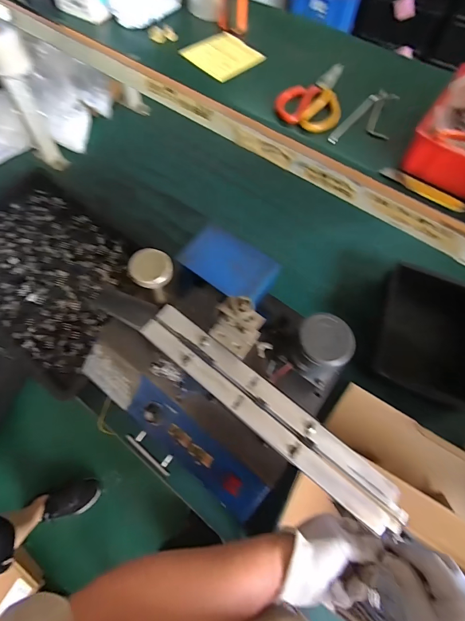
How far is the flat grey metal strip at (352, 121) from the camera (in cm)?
50.0
